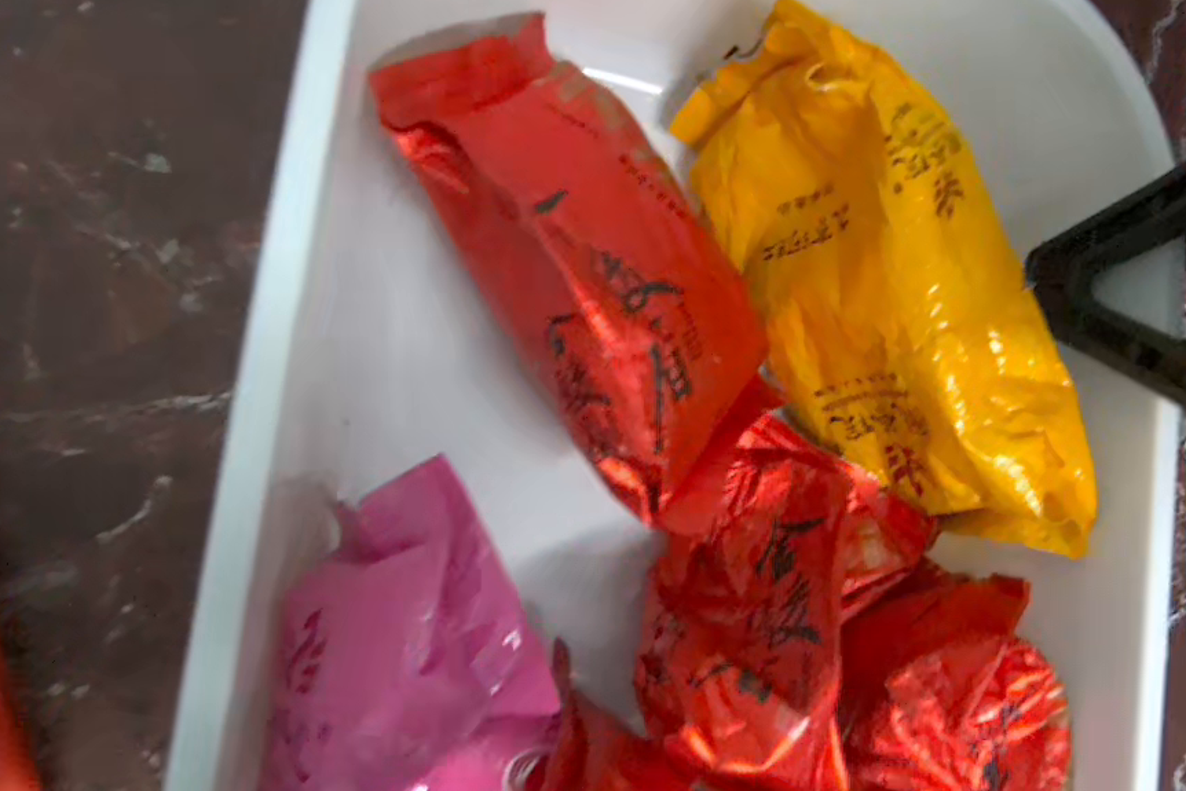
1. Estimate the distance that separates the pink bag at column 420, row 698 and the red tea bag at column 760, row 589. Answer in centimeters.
6.5
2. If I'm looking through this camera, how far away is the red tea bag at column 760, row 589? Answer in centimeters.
17.3
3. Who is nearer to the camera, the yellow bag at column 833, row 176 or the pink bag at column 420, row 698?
pink bag
